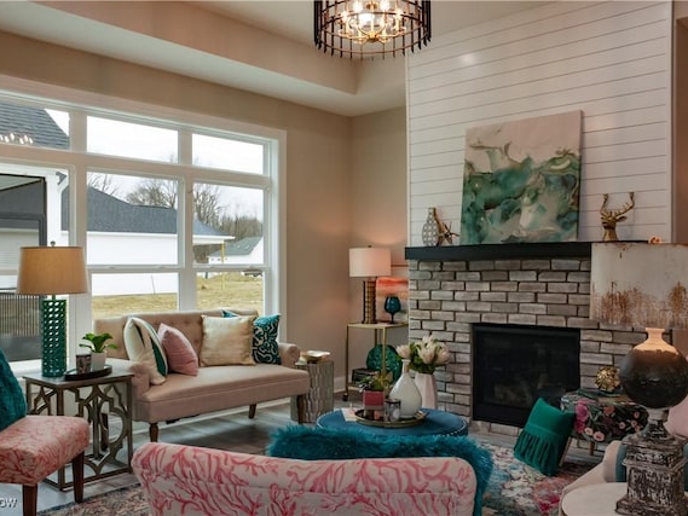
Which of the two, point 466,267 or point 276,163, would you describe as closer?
point 466,267

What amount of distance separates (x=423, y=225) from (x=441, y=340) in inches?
35.3

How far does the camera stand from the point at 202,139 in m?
5.41

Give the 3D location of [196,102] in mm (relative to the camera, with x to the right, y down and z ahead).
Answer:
(-1184, -1252, 5209)

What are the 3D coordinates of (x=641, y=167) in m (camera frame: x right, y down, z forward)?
(1.84, -0.56, 4.04)

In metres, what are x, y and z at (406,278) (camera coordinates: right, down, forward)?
(0.58, 0.19, 6.02)

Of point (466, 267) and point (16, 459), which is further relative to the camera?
point (466, 267)

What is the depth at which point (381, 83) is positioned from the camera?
5559mm

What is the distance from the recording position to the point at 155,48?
14.8 ft

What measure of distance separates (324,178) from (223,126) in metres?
1.25

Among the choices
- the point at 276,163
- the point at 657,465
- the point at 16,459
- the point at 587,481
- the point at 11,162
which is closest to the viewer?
the point at 657,465

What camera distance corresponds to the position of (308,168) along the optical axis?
6.13 metres

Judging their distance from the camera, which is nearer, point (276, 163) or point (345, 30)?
point (345, 30)

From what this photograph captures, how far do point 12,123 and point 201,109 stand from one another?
1464 mm

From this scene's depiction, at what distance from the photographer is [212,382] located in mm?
4154

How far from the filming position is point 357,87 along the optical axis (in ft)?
18.8

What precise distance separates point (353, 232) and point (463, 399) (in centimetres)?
224

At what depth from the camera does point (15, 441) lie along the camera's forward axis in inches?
112

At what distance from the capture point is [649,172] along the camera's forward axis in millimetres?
4009

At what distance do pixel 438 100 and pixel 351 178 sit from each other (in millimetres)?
1678

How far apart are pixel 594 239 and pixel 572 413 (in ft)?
3.91

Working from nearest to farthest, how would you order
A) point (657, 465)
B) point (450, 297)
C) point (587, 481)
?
point (657, 465), point (587, 481), point (450, 297)

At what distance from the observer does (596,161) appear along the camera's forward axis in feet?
13.9
